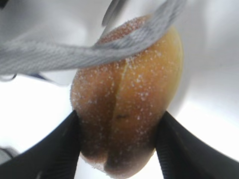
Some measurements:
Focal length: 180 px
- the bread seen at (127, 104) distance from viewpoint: 9.1 cm.
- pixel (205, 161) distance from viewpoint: 6.5 cm.
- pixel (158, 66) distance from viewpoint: 9.4 cm.
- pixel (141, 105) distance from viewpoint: 9.2 cm.
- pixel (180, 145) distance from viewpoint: 7.6 cm.
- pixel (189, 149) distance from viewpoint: 7.4 cm.
